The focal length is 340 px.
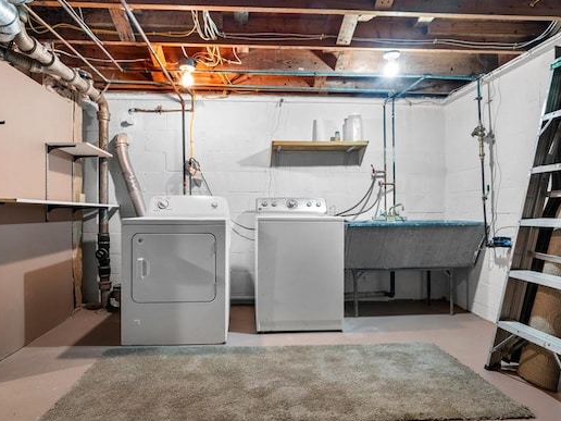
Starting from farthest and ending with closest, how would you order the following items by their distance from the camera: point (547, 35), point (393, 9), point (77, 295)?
point (77, 295), point (547, 35), point (393, 9)

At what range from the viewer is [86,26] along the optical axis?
2.22 metres

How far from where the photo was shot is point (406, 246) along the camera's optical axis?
3.05 metres

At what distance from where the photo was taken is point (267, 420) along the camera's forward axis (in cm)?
158

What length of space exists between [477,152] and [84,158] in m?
3.91

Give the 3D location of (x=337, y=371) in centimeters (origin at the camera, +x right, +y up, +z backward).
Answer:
(34, -98, -207)

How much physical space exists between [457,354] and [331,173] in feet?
6.75

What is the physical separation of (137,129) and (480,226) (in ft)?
11.4

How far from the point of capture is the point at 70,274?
3.08 metres

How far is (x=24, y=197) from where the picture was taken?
2.37 meters

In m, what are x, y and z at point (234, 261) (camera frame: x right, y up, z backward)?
(-0.51, -0.55, -3.63)

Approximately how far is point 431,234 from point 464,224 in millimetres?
304

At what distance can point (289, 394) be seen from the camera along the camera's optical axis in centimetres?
180

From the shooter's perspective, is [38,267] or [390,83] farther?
[390,83]

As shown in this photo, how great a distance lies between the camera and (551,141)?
6.69ft

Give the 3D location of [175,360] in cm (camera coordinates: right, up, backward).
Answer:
(-69, -98, -218)

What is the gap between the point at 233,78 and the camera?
3514 millimetres

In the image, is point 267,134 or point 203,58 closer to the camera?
point 203,58

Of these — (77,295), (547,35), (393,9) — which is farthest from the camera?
(77,295)

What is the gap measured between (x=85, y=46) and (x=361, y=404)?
3.48 meters

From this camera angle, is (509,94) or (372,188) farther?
(372,188)

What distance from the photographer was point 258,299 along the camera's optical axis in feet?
8.97

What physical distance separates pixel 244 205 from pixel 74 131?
70.6 inches
